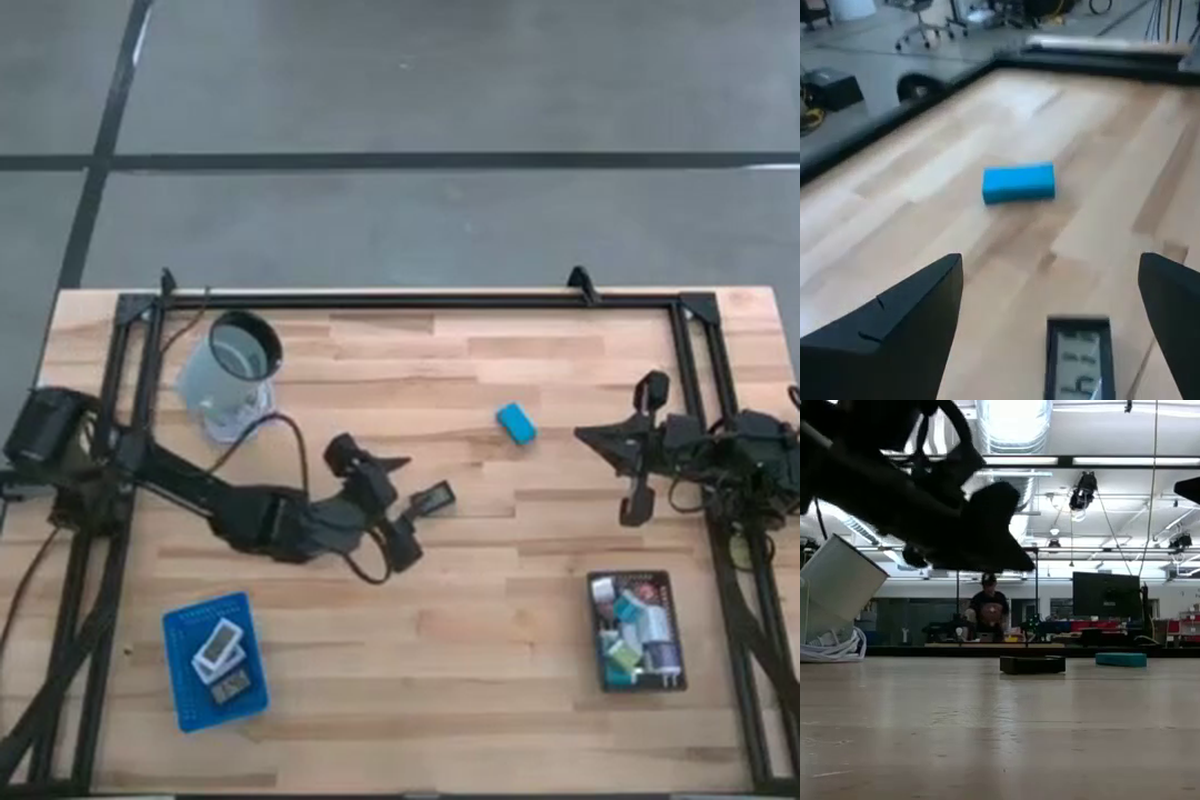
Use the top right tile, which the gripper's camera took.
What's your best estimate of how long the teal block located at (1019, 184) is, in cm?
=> ~6.2 cm
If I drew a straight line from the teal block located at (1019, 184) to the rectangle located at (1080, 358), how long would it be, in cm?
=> ~15.6 cm
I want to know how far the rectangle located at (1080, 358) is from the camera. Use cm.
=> ~18.9 cm
